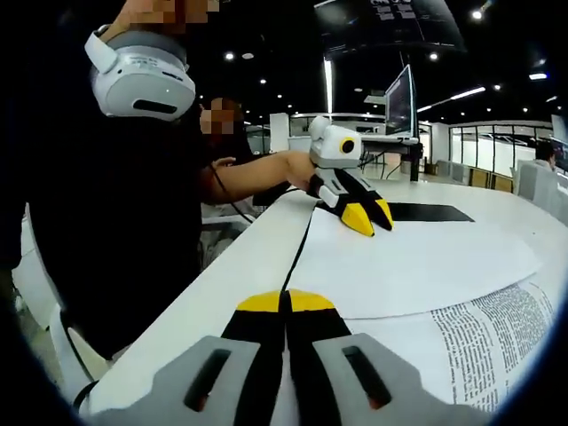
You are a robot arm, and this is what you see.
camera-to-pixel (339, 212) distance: 24 cm.
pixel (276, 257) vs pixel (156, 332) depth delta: 10 cm.
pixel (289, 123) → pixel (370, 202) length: 614 cm.
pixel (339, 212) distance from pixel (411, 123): 42 cm.
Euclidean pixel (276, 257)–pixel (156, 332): 14 cm.
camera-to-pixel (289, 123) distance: 570 cm.
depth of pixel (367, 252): 18 cm.
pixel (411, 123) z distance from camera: 41 cm.
